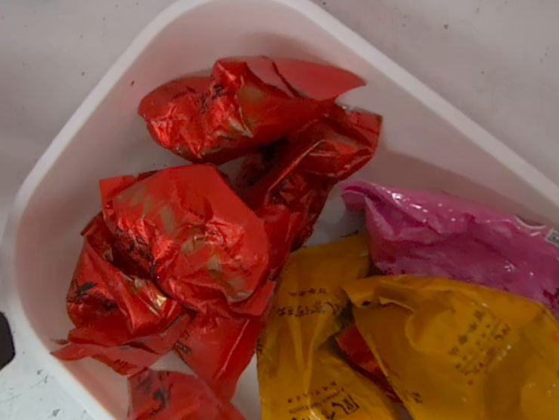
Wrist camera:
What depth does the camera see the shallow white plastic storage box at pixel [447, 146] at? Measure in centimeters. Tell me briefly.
20.8cm or so.
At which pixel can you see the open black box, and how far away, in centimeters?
There isn't an open black box in this view.
